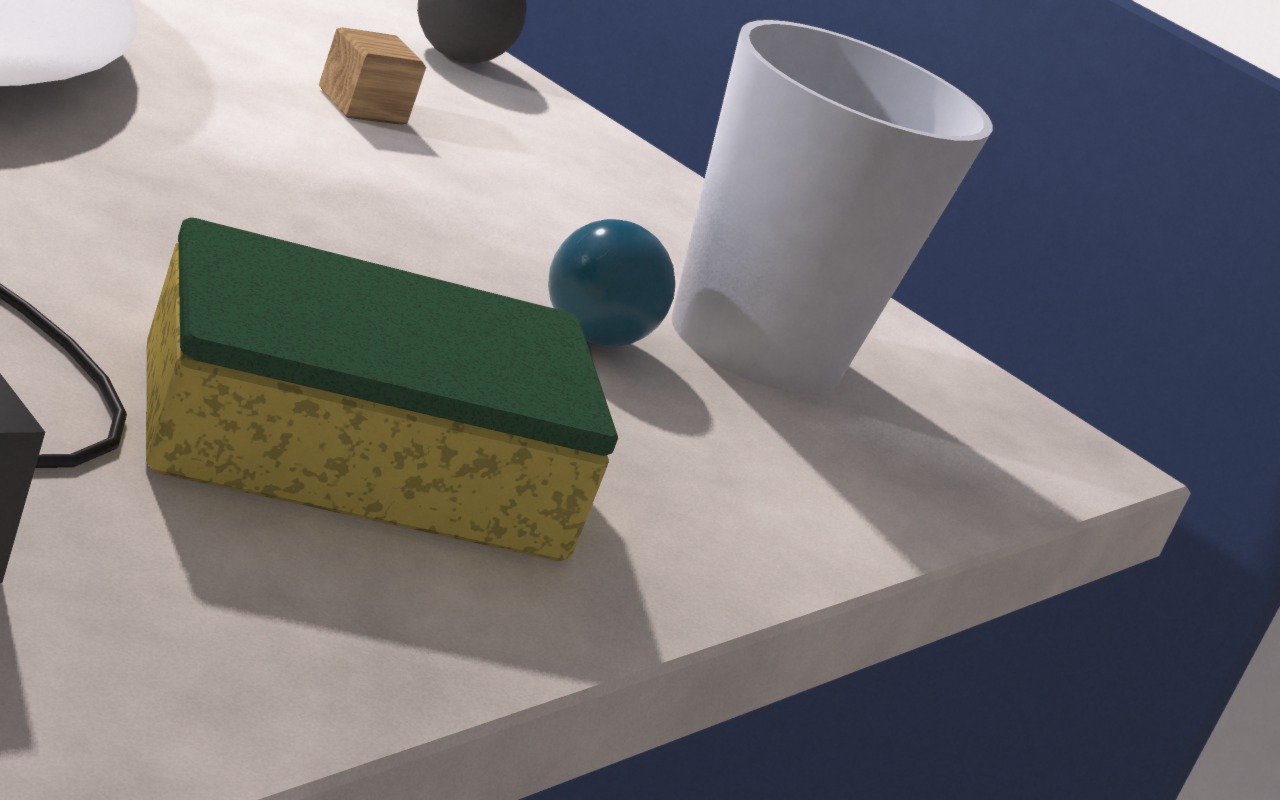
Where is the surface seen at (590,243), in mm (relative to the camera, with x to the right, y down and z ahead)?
(-15, -48, 759)

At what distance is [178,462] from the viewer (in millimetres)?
611

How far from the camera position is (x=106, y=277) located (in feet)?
2.296

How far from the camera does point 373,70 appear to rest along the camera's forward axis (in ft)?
2.865

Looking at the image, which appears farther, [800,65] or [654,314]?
[800,65]

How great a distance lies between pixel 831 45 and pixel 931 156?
0.080 m

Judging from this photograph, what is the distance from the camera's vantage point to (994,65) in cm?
100.0

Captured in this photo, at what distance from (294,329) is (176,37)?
0.305m

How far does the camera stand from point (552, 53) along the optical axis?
1140 mm

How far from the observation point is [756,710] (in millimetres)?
1114

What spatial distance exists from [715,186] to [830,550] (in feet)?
0.458

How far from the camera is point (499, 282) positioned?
79.6 centimetres

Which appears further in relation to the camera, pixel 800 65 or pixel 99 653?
pixel 800 65

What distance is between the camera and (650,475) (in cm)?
71.0

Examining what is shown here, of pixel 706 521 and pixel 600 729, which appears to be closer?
pixel 600 729

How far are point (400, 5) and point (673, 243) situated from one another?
0.668 feet

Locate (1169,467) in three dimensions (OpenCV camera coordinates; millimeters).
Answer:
(208, 27, 974)

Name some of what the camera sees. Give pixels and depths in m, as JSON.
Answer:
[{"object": "block", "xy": [372, 76], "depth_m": 0.874}, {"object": "ball", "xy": [613, 281], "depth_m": 0.754}]
